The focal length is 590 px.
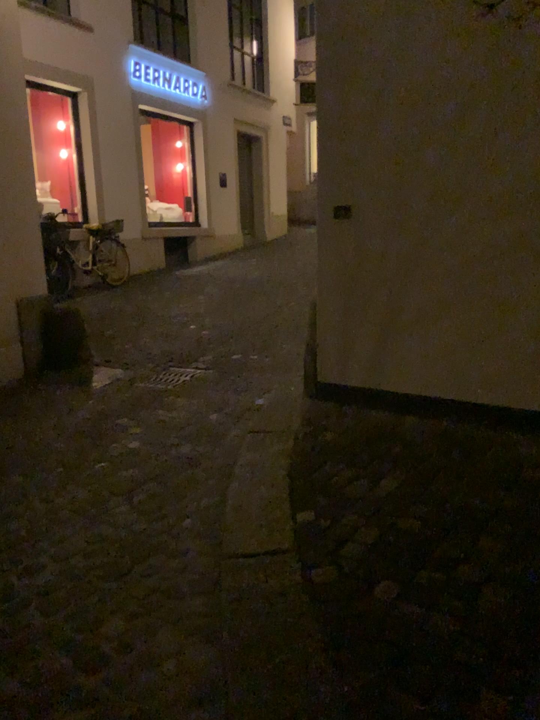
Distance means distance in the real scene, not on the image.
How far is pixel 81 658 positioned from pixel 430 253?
99.4 inches

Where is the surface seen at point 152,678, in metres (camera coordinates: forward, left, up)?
(1.70, 0.34, -0.94)

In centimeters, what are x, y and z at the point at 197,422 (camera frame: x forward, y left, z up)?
(363, 44, -43)

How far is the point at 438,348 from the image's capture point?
3305 millimetres

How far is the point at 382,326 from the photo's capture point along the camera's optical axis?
11.4ft

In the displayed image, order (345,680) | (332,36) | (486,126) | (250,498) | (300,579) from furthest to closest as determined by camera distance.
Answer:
(332,36), (486,126), (250,498), (300,579), (345,680)

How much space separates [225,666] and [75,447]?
6.68 feet

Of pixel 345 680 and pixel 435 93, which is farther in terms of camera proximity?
pixel 435 93

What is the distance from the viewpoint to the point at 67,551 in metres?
2.34

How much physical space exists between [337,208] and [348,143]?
36 centimetres

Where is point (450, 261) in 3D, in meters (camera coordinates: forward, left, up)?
(3.18, -0.98, 0.49)

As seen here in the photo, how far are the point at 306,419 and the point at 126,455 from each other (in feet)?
3.41

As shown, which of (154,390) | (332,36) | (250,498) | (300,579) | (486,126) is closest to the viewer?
(300,579)

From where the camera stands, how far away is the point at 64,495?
282cm

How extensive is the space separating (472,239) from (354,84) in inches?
42.9

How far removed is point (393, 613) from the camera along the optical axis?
177 centimetres

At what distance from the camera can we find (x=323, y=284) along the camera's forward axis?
3.62 meters

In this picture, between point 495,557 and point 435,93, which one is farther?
point 435,93

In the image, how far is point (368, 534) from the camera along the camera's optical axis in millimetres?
2197

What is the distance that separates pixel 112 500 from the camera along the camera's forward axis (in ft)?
8.95

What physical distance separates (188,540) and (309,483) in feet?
1.96

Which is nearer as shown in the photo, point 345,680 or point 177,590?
point 345,680

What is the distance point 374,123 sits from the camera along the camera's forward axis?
10.8 ft
